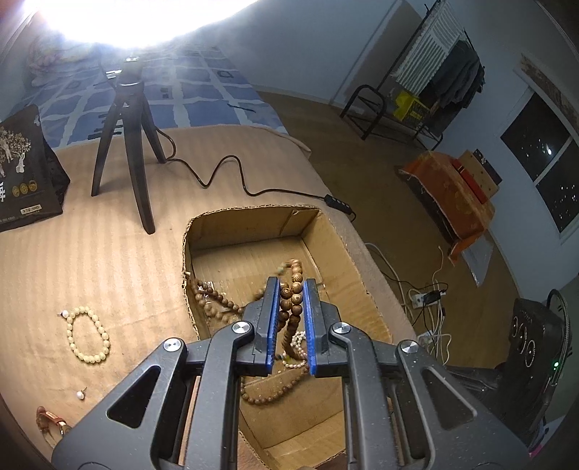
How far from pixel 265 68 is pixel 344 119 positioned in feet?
2.647

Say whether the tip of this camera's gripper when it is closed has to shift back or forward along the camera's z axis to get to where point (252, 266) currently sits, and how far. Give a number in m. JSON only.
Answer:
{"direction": "forward", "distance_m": 0.133}

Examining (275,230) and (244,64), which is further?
(244,64)

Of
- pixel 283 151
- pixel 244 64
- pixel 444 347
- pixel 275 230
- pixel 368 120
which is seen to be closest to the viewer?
pixel 275 230

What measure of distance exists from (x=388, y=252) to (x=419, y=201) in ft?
2.349

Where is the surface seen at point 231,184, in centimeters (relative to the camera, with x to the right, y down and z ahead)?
(-9.1, -6.8, 33.9)

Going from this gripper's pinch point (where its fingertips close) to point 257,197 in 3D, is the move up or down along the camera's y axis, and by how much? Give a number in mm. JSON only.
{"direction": "up", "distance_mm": 83}

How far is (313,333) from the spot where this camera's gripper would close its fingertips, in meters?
0.056

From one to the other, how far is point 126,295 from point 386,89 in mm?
2459

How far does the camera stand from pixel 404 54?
3.692ft

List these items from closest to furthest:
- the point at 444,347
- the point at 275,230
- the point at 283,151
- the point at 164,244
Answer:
the point at 164,244, the point at 275,230, the point at 283,151, the point at 444,347

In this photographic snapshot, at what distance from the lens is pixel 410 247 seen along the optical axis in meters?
1.011

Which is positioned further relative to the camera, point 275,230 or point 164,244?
point 275,230

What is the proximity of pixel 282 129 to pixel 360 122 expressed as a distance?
1567 mm

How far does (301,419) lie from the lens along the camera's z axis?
0.174 metres

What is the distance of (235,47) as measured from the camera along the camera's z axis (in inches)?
42.14

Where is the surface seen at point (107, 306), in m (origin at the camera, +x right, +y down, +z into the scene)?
(-0.196, 0.085, 0.169)

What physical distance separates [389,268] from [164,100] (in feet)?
3.220

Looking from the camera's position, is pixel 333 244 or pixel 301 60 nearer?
pixel 333 244

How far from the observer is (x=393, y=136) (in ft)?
6.478

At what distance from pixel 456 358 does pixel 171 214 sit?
1232 millimetres

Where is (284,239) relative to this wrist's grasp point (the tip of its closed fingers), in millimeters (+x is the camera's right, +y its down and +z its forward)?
(-7, -20, 175)

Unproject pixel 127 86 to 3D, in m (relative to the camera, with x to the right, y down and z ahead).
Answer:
(-0.159, -0.138, 0.141)

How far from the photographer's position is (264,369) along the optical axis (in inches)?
2.51

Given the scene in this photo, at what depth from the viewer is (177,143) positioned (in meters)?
0.344

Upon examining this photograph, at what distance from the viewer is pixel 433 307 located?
0.797 m

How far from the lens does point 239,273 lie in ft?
0.824
